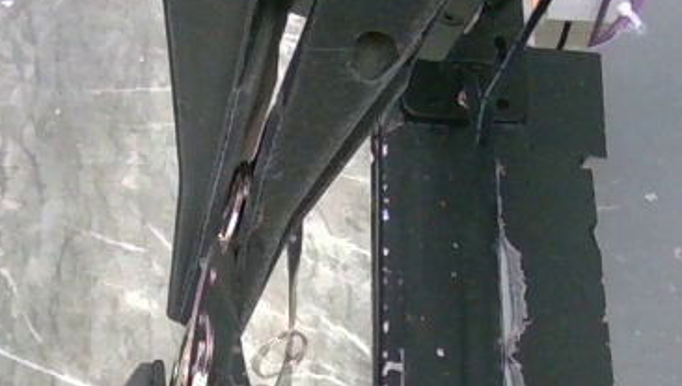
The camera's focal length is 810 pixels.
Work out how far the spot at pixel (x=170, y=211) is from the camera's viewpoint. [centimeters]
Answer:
Approximately 42.3 centimeters.
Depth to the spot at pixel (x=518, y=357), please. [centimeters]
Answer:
I'd say 41.3 centimeters.
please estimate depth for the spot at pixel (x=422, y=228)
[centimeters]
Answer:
Roughly 43.7 centimeters.
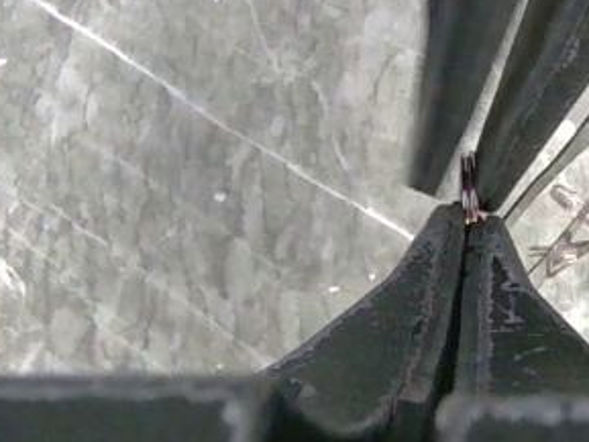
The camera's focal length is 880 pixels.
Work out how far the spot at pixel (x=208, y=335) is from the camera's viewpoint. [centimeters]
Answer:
Approximately 41.1 centimeters.
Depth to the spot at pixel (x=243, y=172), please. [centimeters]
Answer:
I'd say 42.0 centimeters.
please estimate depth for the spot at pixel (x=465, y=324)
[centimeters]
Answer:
Roughly 9.5 centimeters.
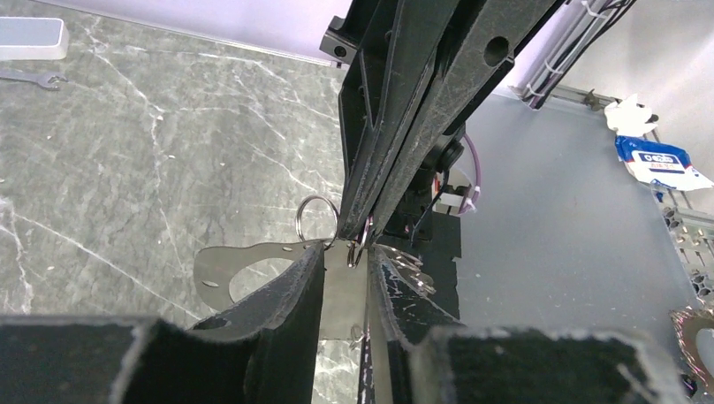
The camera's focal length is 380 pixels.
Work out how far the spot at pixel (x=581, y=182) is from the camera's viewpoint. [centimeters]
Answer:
Approximately 64.4 centimeters.
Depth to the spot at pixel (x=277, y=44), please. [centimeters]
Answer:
I'd say 72.1 centimeters.
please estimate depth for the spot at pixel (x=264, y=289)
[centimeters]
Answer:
Roughly 9.8 centimeters.
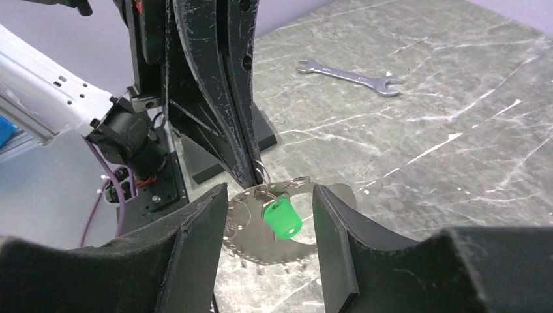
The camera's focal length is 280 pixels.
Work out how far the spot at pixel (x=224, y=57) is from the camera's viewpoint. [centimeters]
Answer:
Approximately 16.4 centimeters.
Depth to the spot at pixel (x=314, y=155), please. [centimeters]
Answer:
I'd say 47.1 centimeters.
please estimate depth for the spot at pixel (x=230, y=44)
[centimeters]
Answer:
Roughly 16.1 centimeters.
